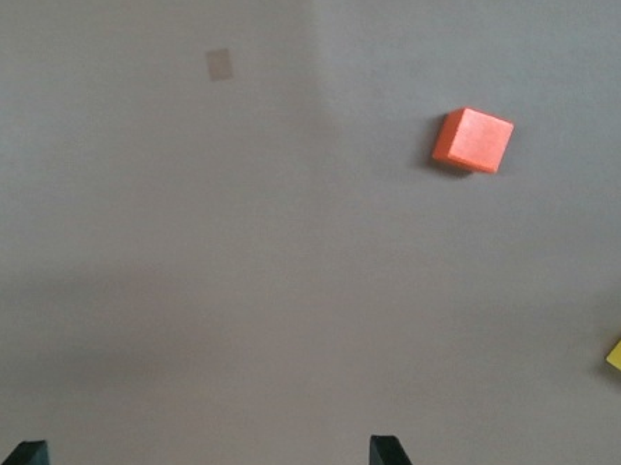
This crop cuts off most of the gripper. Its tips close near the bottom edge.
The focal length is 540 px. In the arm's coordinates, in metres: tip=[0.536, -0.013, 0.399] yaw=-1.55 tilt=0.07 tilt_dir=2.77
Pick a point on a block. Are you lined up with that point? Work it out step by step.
Block: at (473, 138)
Spot straight below the gripper: (247, 245)
Error right in the picture ~ 0.215 m
Error up in the picture ~ 0.103 m
Picture right, in the arm's axes = (cos(yaw), sin(yaw)) = (cos(-1.55), sin(-1.55)) = (0.021, -1.000)
Picture up, in the arm's axes = (-sin(yaw), cos(yaw)) = (1.000, 0.021)
Move = error right * picture right + error up * picture up = 0.215 * (0.021, -1.000) + 0.103 * (1.000, 0.021) = (0.108, -0.213) m
Target = tip + move = (0.536, -0.013) + (0.108, -0.213) = (0.644, -0.226) m
Length of the move = sqrt(0.108**2 + (-0.213)**2) = 0.239 m
Lined up (within 0.02 m)? 0.239 >= 0.02, so no
